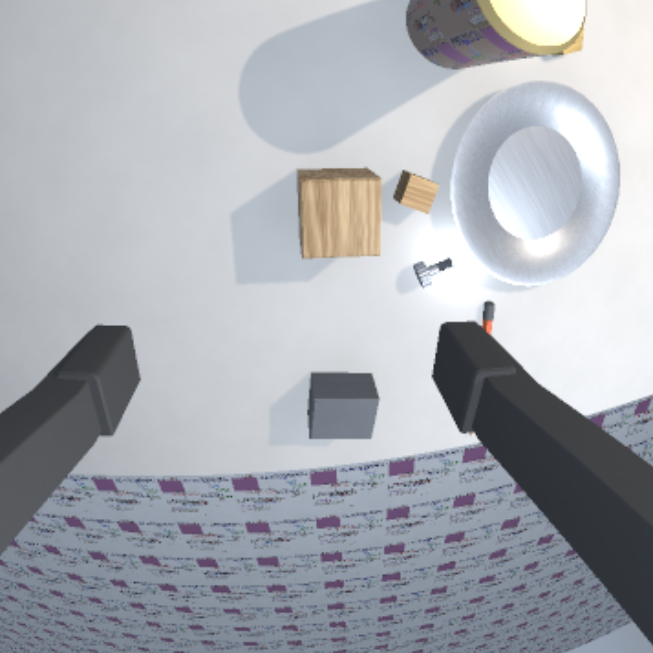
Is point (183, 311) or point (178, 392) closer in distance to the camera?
point (183, 311)

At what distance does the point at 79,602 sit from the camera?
1.77 m

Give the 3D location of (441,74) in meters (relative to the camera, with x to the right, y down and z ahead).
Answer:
(0.086, -0.175, 0.263)

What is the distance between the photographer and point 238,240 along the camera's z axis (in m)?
0.31

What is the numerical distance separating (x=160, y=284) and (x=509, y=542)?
1.92m

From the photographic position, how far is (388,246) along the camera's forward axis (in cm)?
32.2

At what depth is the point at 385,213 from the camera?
0.31m

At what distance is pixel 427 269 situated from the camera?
31.5 cm

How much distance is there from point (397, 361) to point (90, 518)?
1559 millimetres

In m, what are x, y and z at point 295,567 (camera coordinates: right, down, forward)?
(-0.103, 0.982, 1.580)

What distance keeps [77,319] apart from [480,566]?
6.655 feet

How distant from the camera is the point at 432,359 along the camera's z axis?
1.229ft

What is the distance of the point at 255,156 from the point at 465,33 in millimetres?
163

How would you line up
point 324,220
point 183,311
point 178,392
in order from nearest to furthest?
point 324,220
point 183,311
point 178,392

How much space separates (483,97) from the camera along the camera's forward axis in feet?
0.90

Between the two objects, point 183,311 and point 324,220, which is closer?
point 324,220

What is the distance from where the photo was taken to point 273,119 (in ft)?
0.89
